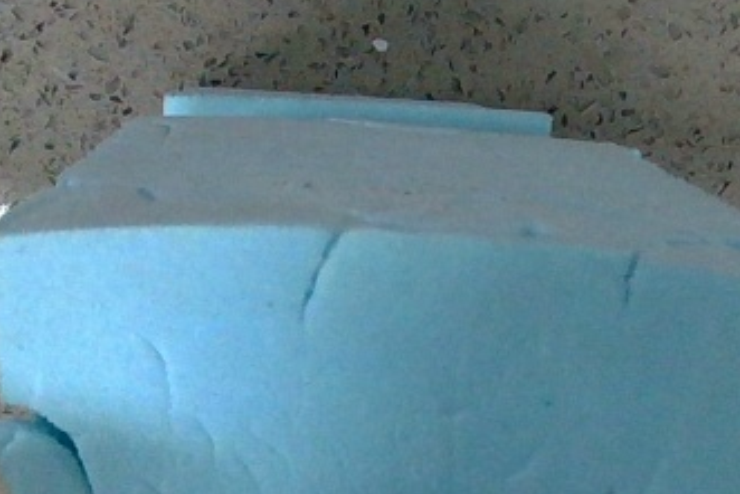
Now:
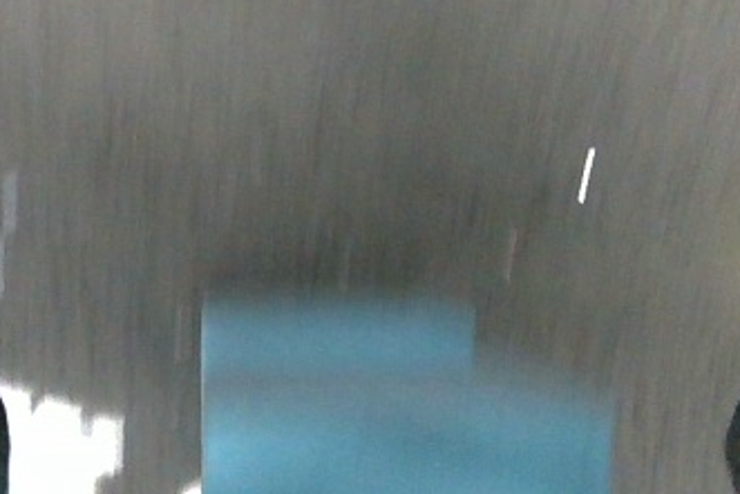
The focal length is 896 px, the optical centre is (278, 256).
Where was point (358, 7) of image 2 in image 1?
out of view
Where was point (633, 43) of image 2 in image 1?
out of view
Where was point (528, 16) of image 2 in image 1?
out of view
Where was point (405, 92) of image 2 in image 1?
out of view
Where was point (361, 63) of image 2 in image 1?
out of view
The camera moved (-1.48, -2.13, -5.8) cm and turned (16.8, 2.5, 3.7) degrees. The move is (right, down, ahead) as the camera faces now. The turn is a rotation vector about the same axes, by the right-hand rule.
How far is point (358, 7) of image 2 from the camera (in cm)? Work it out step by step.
In image 1: out of view, so can't triangulate
Estimated depth ≈ 26.3 cm
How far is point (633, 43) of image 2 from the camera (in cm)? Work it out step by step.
In image 1: out of view, so can't triangulate
Estimated depth ≈ 27.0 cm
